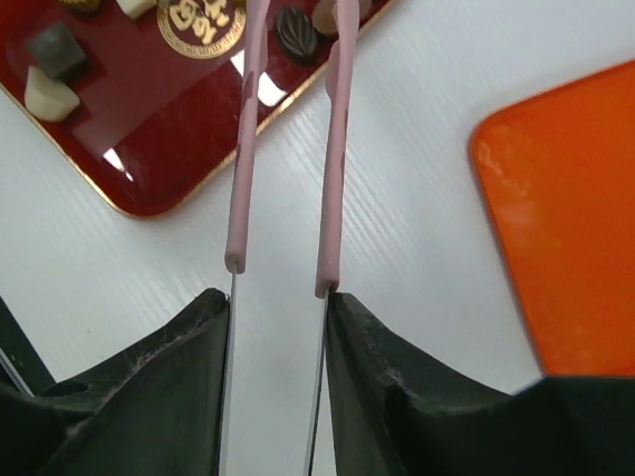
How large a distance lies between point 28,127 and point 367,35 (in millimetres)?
223

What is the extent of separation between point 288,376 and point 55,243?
0.171 m

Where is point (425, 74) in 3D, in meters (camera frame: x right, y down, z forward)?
(0.066, -0.102, 0.302)

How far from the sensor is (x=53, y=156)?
0.967 ft

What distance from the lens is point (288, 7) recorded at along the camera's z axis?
0.284 metres

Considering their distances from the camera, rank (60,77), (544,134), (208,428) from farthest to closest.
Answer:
1. (544,134)
2. (60,77)
3. (208,428)

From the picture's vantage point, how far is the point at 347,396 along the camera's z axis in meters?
0.097

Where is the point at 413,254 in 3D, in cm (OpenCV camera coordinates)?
(5.9, 1.0, 30.5)

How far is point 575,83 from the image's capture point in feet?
0.995

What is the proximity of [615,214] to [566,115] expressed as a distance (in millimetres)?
68

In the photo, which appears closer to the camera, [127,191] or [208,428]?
[208,428]

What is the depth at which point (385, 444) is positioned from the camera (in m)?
0.065

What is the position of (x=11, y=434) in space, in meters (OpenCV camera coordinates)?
(-0.023, 0.015, 0.034)

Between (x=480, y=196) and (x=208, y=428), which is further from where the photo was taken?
(x=480, y=196)

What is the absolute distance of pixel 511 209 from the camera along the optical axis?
303 mm

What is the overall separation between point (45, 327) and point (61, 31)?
7.22 inches

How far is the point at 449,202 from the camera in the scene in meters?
0.305

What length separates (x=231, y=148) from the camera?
296 millimetres

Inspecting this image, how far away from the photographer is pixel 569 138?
0.997 feet

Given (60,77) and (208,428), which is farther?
(60,77)

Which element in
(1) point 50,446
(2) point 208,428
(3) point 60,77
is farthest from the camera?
(3) point 60,77

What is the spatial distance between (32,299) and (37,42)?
0.520ft

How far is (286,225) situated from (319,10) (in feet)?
0.425
